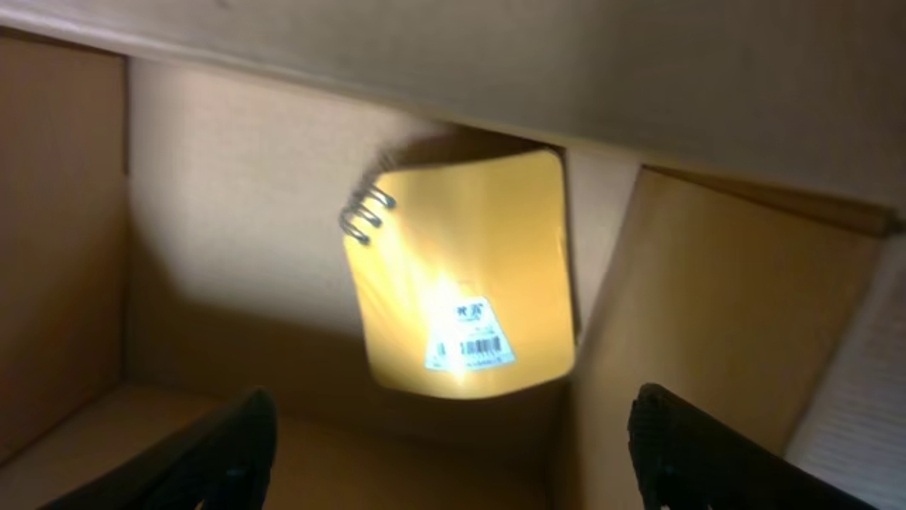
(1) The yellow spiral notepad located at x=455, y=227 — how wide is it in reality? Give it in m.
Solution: Maybe 0.073 metres.
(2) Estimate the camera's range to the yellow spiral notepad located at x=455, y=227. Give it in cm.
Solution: Around 14.6 centimetres.
